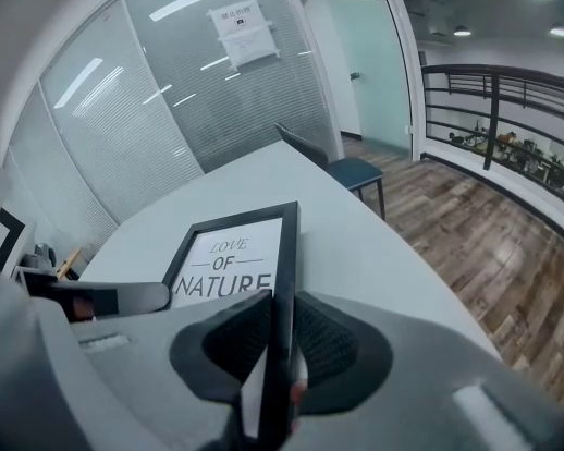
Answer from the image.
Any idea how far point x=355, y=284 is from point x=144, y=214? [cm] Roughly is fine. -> ~89 cm
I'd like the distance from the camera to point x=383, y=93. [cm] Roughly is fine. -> About 130 cm from the camera.
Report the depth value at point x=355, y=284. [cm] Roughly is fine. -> About 14 cm from the camera.
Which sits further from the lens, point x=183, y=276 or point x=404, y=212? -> I think point x=404, y=212.
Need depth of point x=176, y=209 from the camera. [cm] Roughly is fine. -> Roughly 49 cm.
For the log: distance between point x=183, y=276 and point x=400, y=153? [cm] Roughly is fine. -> It's about 226 cm.
